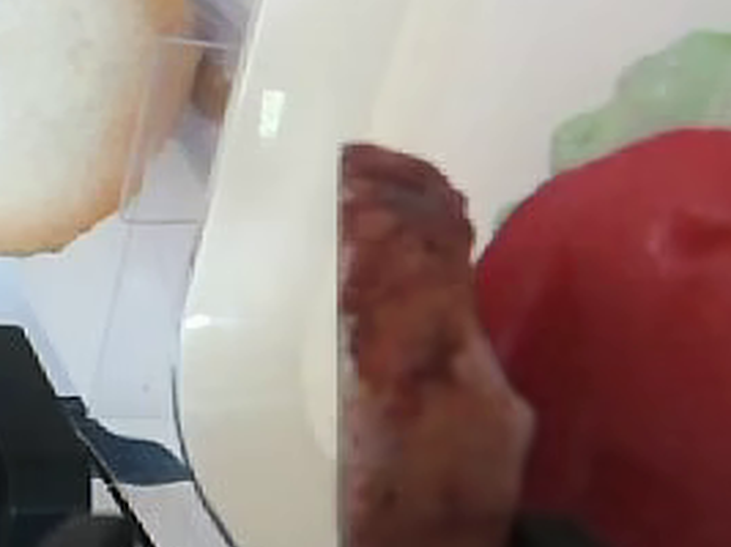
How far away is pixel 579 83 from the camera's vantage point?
0.663 ft

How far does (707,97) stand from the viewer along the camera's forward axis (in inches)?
5.99

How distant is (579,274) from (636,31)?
5.3cm

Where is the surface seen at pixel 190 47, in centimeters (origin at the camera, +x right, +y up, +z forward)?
(-3.8, 4.9, 29.0)

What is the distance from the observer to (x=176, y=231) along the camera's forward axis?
31.9cm

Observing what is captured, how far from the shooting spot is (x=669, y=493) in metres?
0.143

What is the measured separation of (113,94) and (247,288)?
6.0cm

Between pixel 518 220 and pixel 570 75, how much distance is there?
4.9 centimetres

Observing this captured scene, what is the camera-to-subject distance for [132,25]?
0.285 m

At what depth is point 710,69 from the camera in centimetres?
15.3

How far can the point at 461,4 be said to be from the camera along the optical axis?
226 millimetres

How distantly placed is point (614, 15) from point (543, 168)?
26 mm

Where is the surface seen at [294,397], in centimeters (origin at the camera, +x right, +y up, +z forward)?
(-1.4, -2.5, 27.0)

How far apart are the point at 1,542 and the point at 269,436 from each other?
170 millimetres

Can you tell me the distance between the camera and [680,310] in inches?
5.56

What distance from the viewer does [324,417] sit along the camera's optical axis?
0.268 metres

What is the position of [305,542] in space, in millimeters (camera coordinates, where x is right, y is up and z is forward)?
(-11, -49, 243)

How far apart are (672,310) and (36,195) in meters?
0.185
